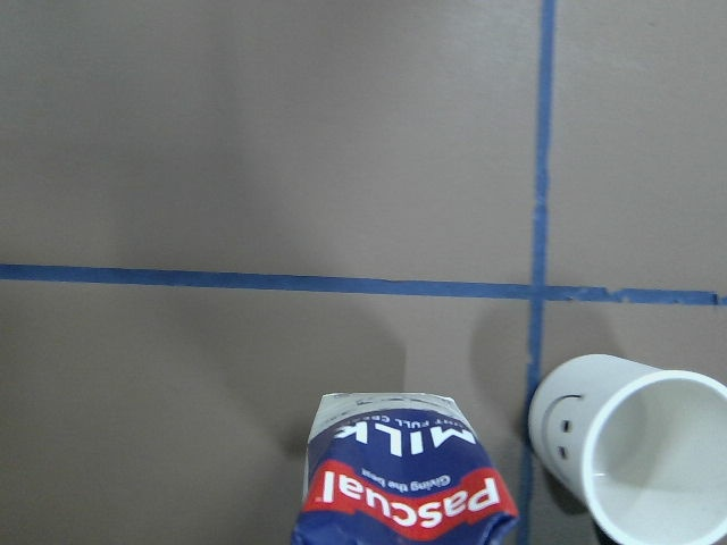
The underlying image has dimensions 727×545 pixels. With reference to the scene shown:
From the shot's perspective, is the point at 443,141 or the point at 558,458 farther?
the point at 443,141

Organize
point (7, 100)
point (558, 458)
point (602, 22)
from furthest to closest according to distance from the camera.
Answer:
point (602, 22)
point (7, 100)
point (558, 458)

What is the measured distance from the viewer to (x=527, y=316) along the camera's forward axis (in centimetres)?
34.8

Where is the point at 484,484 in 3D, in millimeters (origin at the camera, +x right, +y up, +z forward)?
(43, -75, 190)

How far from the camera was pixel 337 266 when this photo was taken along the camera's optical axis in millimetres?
339

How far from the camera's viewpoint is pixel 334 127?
339 mm

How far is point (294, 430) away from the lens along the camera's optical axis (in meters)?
0.337

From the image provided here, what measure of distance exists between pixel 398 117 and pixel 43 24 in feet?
0.749

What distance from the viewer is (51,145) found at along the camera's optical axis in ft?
1.072

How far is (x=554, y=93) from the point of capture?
34.9cm

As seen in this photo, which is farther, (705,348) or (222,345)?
(705,348)

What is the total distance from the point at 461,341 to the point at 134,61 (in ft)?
0.895

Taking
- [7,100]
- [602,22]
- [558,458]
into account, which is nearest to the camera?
[558,458]

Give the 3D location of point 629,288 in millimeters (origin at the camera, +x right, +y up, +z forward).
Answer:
(178, -9, 353)

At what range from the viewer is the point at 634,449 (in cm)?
33.2

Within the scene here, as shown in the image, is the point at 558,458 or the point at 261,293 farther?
the point at 261,293

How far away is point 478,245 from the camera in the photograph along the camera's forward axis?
1.134 ft

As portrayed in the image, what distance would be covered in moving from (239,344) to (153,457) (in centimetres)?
8.8

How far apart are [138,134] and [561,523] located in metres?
0.373

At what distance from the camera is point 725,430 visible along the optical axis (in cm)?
27.3

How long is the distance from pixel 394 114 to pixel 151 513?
29.7 cm

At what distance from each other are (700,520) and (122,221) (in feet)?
1.225

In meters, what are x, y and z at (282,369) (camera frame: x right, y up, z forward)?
(-0.052, -0.060, 0.336)
